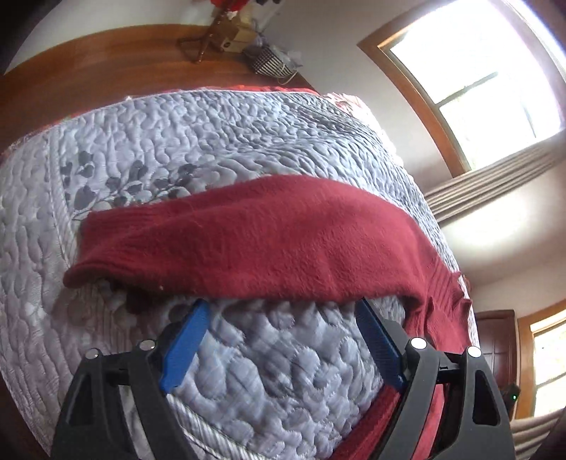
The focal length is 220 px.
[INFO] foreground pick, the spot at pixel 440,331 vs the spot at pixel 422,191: The spot at pixel 440,331
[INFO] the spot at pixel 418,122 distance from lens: 1.347 meters
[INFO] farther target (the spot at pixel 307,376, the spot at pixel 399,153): The spot at pixel 399,153
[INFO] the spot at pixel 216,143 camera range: 0.265 meters
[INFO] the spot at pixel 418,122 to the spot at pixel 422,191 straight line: 0.617 meters
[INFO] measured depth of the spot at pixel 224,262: 0.125 meters
